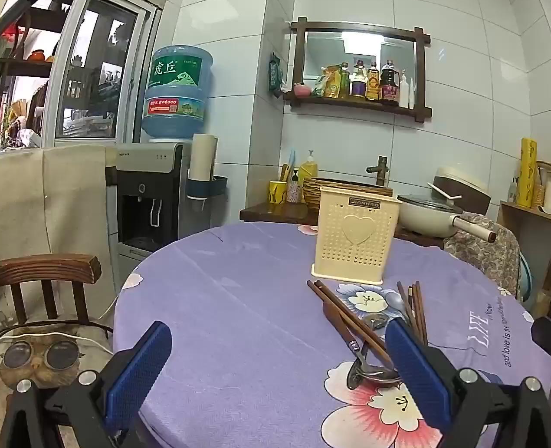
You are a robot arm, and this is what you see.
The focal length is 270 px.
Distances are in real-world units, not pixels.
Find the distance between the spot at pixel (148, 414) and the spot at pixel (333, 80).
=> Approximately 56.2 in
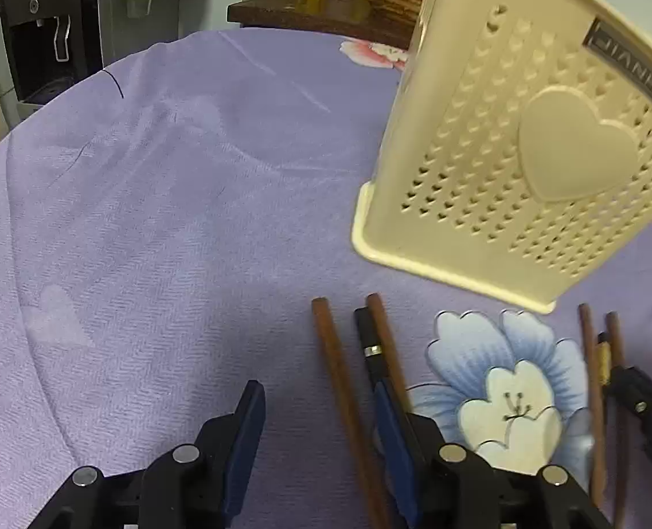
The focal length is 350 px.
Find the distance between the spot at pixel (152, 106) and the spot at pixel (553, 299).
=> Approximately 12.1 in
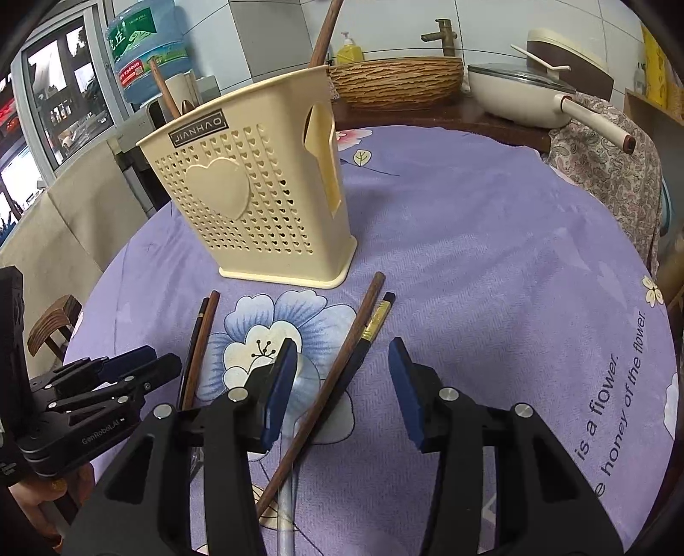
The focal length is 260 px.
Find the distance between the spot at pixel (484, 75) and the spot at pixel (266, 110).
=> Approximately 22.0 in
